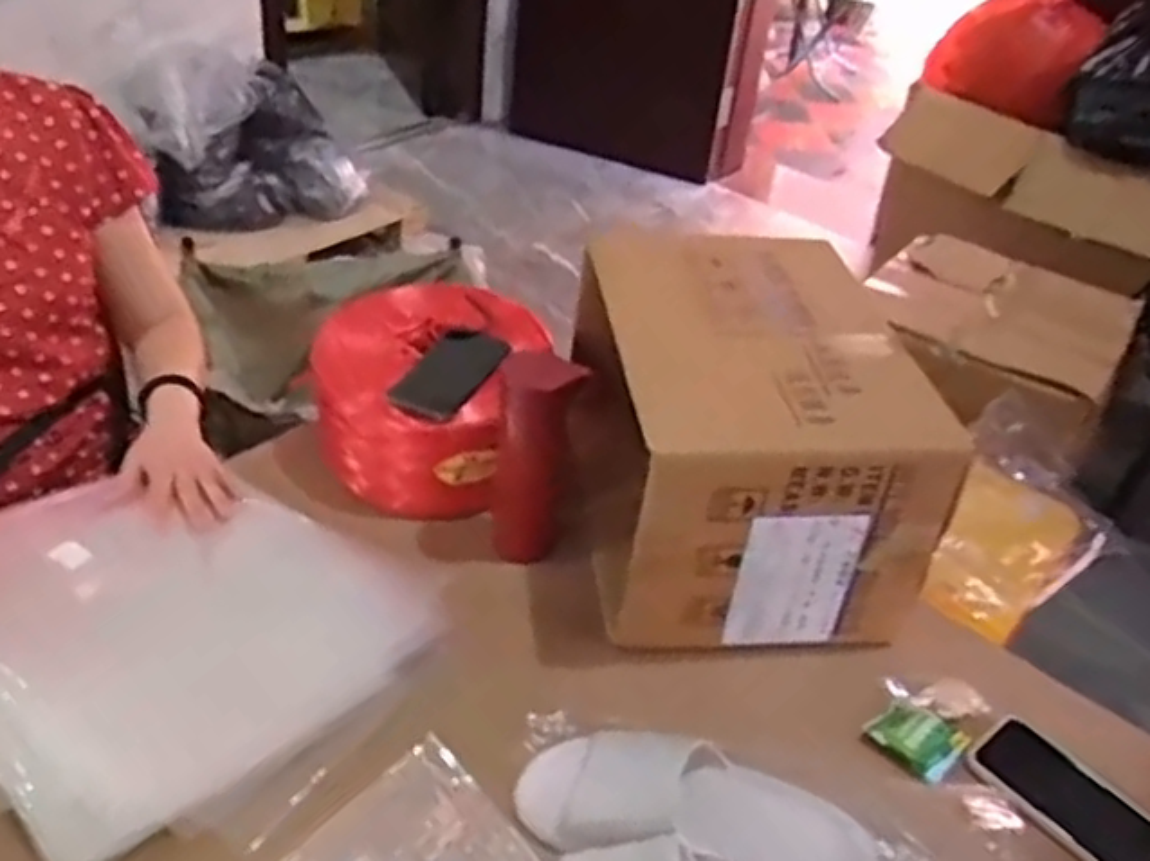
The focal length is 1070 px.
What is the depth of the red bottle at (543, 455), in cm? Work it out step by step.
Edges: (550, 351), (504, 560)
True size ≈ 20.9 cm
Size in pixels = √((550 - 504)² + (560 - 351)²) = 214 px
Depth = focal length · true size / size in pixels = 1070 · 20.9 / 214 = 104.5 cm
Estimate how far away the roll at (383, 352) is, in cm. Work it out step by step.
Edges: (310, 351), (551, 349)
True size ≈ 26.5 cm
Size in pixels = √((551 - 310)² + (351 - 349)²) = 241 px
Depth = focal length · true size / size in pixels = 1070 · 26.5 / 241 = 117.7 cm
